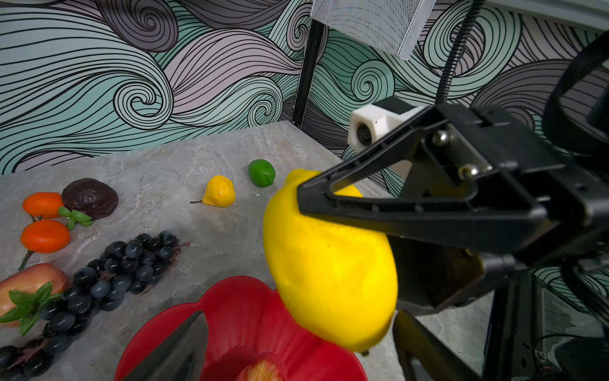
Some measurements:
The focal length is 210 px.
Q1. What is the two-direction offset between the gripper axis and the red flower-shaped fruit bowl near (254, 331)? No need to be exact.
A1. left: 6 centimeters / down: 18 centimeters

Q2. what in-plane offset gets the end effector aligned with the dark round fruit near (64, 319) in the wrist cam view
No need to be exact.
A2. left: 23 centimeters / down: 11 centimeters

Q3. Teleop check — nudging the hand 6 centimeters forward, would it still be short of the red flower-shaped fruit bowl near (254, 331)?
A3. yes

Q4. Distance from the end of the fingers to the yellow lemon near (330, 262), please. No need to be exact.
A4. 3 centimeters

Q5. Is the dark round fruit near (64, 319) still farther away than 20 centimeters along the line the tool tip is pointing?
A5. no

